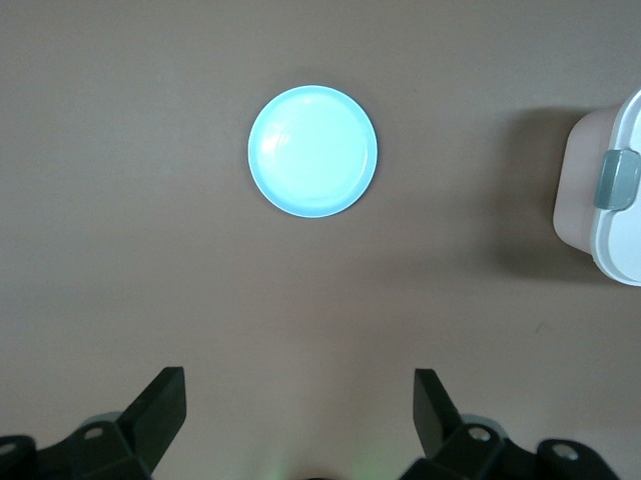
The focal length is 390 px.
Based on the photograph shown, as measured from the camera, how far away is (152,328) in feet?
2.08

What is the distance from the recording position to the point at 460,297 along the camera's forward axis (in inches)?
24.12

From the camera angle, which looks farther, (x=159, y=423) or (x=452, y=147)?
(x=452, y=147)

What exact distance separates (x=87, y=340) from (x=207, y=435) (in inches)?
10.24

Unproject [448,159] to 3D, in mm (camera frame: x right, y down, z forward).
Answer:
(184, -125, 572)

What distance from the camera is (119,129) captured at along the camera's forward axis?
573 millimetres

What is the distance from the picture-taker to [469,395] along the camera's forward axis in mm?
646

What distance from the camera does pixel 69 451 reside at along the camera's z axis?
3.92 inches

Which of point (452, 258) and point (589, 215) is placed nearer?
point (589, 215)

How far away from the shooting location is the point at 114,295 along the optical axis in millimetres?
625

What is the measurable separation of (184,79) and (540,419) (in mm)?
787

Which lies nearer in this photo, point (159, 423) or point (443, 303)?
point (159, 423)

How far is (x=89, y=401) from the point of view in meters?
0.66

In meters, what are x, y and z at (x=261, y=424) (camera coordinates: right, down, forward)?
(-0.107, 0.311, 0.666)

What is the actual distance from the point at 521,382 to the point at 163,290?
0.61m

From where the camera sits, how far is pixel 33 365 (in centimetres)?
65.3

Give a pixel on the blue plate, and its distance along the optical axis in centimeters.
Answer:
(312,152), 57.0 centimeters

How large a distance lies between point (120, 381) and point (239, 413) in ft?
0.69
